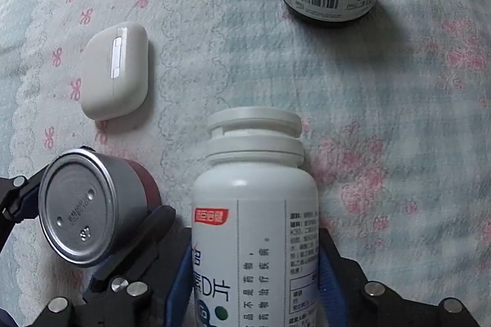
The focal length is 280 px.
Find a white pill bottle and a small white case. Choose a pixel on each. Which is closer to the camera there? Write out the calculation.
White pill bottle: at (253, 202), depth ≈ 8.6 cm
Small white case: at (115, 62), depth ≈ 12.7 cm
Depths: 8.6 < 12.7
Closer: white pill bottle
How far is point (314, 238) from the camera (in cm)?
9.3
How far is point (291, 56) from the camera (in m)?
0.132
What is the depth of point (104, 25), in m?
0.151
